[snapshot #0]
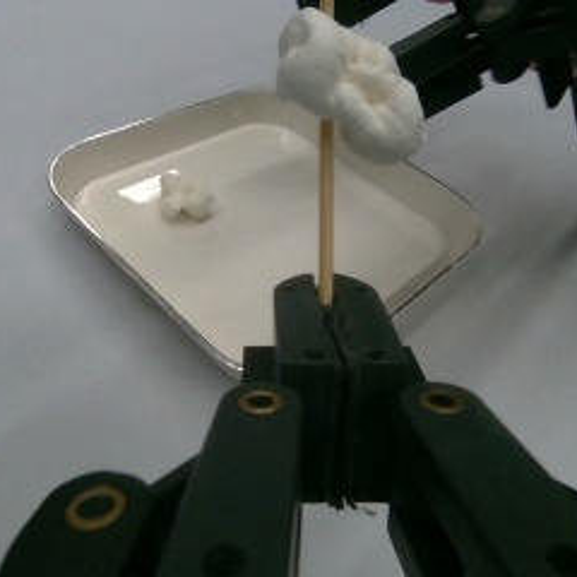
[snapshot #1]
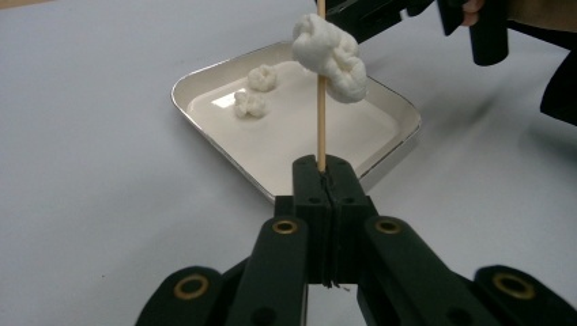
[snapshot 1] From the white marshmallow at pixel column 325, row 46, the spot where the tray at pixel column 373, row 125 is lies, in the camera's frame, 5.7 cm right, 0.8 cm down and 14.4 cm forward.
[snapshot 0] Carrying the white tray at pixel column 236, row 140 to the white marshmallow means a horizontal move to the right in the frame.
